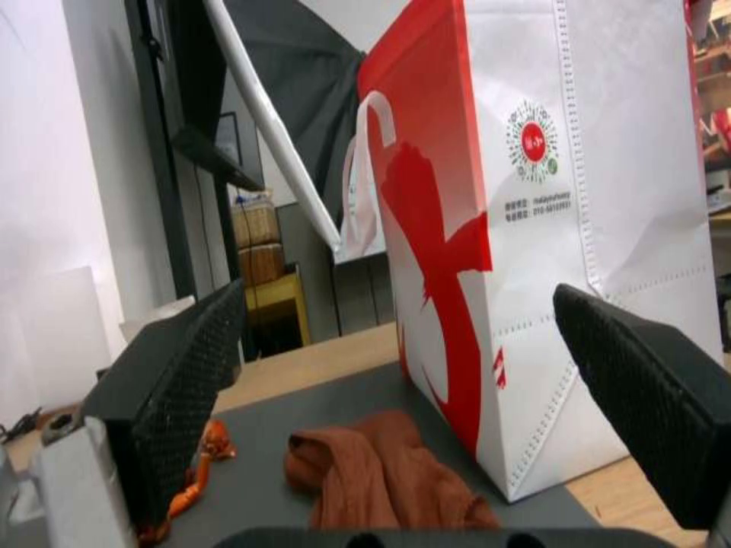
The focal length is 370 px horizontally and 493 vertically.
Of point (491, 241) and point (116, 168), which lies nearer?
point (491, 241)

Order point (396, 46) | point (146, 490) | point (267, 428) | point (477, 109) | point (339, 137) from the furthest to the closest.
1. point (339, 137)
2. point (267, 428)
3. point (396, 46)
4. point (477, 109)
5. point (146, 490)

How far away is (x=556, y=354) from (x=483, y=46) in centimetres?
16.8

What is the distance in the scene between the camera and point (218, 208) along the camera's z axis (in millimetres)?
1329

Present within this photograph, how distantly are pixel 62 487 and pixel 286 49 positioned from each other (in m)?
1.11

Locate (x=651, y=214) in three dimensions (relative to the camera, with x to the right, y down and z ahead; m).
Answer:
(0.217, -0.034, 0.281)

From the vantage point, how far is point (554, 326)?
0.26 metres

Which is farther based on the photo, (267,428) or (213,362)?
(267,428)

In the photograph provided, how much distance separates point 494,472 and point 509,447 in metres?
0.03

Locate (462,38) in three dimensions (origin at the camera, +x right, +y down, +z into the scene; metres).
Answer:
(0.063, -0.117, 0.244)

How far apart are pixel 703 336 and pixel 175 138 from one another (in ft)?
2.98

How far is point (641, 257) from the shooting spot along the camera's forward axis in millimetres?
281

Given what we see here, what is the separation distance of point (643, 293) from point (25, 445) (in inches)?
37.84

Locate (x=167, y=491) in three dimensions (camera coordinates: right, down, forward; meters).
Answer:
(-0.043, 0.035, 0.080)

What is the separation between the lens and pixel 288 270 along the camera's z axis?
8.852ft

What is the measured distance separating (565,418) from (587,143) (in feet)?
0.49

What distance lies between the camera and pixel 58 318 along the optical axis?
0.76m

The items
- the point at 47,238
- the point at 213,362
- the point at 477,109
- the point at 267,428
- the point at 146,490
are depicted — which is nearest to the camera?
the point at 146,490

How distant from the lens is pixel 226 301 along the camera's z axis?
109 millimetres

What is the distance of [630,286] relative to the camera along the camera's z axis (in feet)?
0.92

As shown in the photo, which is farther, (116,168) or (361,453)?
(116,168)

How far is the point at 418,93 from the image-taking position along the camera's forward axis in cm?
28.8

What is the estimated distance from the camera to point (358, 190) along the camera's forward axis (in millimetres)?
324
